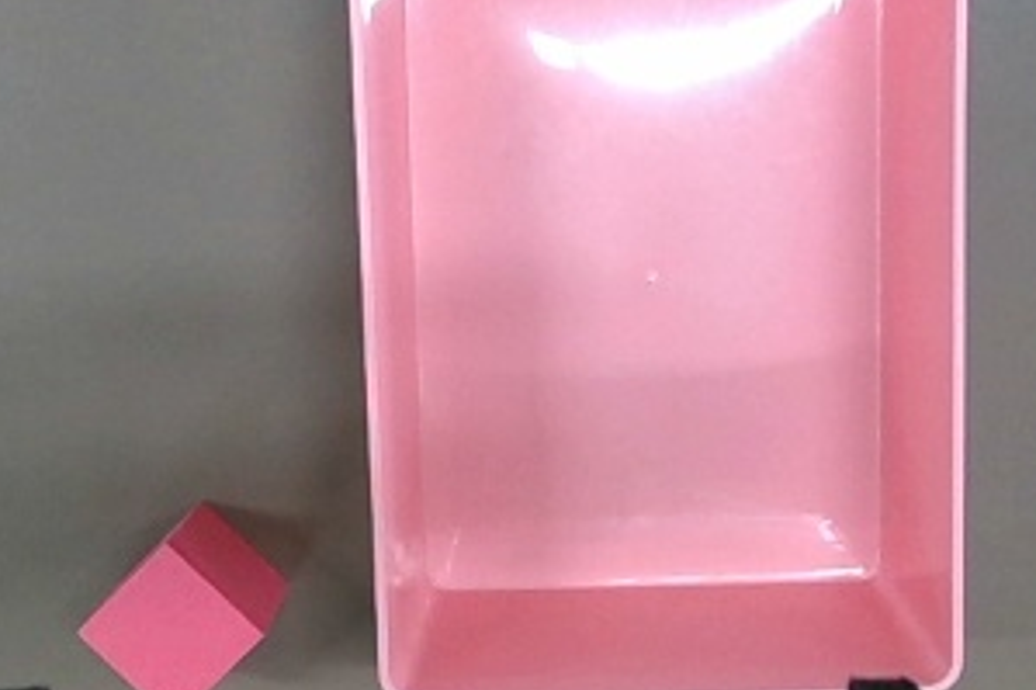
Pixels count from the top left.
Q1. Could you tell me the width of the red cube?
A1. 8.0 cm.

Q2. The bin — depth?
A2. 54.7 cm.

